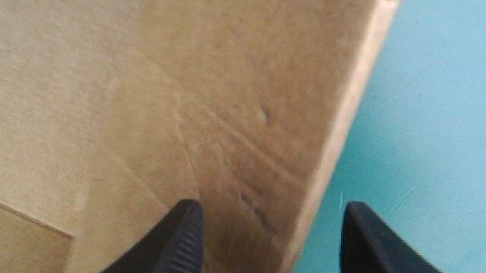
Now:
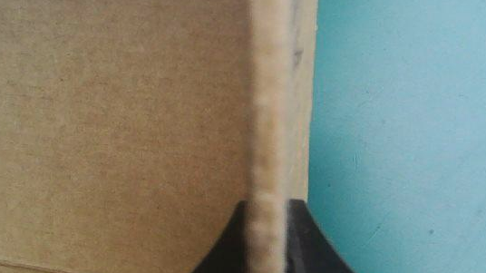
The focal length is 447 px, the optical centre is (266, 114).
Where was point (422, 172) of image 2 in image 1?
[436, 236]
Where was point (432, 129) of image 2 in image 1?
[463, 170]
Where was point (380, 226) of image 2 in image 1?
out of view
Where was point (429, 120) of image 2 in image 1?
[461, 154]
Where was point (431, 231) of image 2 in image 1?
out of view
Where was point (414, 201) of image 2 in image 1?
out of view
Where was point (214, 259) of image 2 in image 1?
on the gripper
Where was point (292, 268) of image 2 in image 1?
on the gripper
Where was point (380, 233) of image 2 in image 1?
out of view
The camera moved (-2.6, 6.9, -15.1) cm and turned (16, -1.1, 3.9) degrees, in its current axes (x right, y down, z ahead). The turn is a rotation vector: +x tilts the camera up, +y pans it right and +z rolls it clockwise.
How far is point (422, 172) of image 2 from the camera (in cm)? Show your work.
Same point in image 1: (436, 236)
Lens distortion: small
Without the rotation = (436, 236) rotated by (-16, 1.1, -3.9) degrees = (482, 372)
Parallax in y = 372 − 172 = 200 px
Pixels from centre = 372 − 114 = 258 px
Depth = (focal length × move down − pixels from centre × move ahead) / parallax = (447 × 6.9 − 258 × (-15.1)) / 200 = (3084.3 − (-3895.8)) / 200 = 6980.1 / 200 = 34.9 cm
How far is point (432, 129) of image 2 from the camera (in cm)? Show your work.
Same point in image 1: (463, 170)
Lens distortion: small
Without the rotation = (463, 170) rotated by (-16, 1.1, -3.9) degrees = (497, 290)
Parallax in y = 290 − 129 = 161 px
Pixels from centre = 290 − 114 = 176 px
Depth = (focal length × move down − pixels from centre × move ahead) / parallax = (447 × 6.9 − 176 × (-15.1)) / 161 = (3084.3 − (-2657.6)) / 161 = 5741.9 / 161 = 35.7 cm
